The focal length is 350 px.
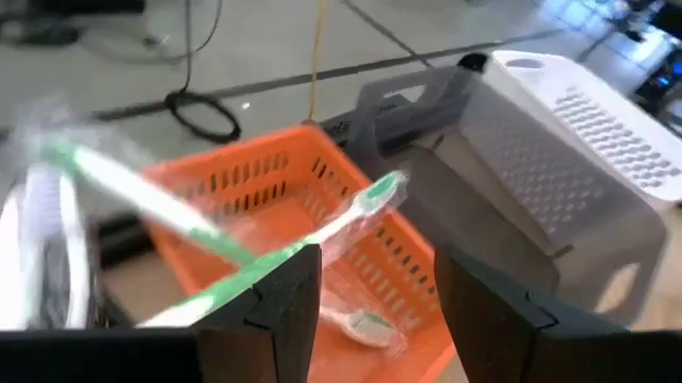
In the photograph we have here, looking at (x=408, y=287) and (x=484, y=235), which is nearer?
(x=408, y=287)

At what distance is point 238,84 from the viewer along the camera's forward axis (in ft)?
5.530

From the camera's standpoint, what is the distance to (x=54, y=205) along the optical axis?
0.130m

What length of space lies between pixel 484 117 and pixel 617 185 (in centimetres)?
11.3

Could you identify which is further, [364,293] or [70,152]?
[364,293]

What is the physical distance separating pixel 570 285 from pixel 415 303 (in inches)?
5.96

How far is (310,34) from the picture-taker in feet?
7.405

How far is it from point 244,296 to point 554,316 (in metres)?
0.059

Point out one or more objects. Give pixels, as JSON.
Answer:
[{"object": "clear wrapper", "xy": [352, 213]}]

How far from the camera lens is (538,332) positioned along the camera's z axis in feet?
0.189

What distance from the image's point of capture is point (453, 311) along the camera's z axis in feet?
0.301

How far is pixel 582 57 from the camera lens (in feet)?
10.880

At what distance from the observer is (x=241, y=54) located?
1.867 metres

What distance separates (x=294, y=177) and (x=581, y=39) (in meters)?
4.584

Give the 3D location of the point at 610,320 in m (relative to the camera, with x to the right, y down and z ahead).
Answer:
(0.138, 0.065, 0.177)

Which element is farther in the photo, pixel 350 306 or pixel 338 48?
pixel 338 48

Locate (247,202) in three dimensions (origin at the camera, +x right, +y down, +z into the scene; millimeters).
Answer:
(-62, 5, 222)

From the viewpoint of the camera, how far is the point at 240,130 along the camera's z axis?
1.409 meters
